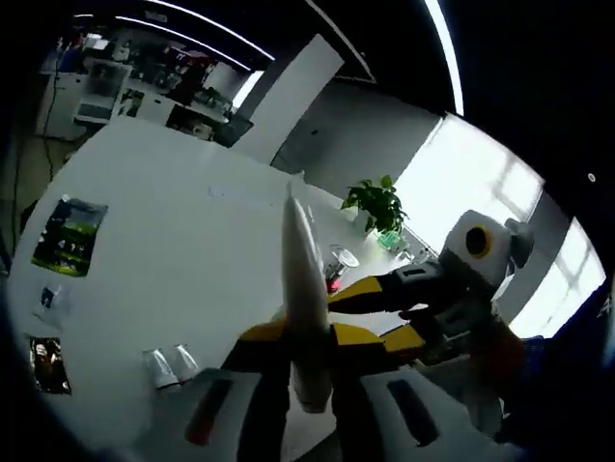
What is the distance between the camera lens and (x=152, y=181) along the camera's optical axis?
37.7cm

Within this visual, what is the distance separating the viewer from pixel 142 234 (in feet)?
0.850

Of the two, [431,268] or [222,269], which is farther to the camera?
[222,269]

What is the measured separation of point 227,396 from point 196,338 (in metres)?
0.208

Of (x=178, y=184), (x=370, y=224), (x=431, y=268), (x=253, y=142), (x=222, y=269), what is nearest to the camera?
(x=431, y=268)

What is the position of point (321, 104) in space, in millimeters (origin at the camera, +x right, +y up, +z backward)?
(286, 2585, -3604)

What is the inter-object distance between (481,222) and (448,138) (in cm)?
298.7

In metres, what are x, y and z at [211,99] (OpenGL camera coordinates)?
(-1.723, 2.354, -2.792)

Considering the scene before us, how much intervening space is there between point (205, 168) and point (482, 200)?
277.4 cm

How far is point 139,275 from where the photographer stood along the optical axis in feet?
0.675

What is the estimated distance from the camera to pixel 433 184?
2.225 meters

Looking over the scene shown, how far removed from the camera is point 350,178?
298.7 cm

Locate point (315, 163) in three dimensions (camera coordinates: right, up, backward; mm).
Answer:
(132, 1175, -3438)

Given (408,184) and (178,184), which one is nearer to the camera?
(178,184)

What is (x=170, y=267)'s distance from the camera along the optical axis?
0.257 m

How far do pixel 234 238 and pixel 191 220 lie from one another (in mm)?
102

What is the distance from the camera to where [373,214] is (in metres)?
1.129

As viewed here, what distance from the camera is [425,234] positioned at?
7.315 feet

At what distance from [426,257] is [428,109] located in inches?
96.97

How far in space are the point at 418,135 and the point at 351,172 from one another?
120.3 centimetres

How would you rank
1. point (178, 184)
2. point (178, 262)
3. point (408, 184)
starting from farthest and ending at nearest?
point (408, 184) → point (178, 184) → point (178, 262)

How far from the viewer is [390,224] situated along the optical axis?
111.0cm
